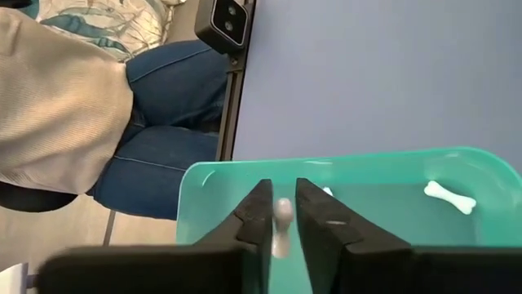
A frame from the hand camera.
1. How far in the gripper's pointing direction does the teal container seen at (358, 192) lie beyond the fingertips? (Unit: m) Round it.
0.07m.
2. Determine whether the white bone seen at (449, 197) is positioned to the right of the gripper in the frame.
Yes.
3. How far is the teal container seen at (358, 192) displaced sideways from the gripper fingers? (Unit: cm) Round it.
Right: 6cm.
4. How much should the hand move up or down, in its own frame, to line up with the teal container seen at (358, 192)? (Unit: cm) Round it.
Down: 4cm.
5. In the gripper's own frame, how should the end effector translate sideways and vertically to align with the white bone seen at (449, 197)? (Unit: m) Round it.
Right: 0.10m, then down: 0.03m.
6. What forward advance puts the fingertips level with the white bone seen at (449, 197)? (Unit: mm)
42mm.
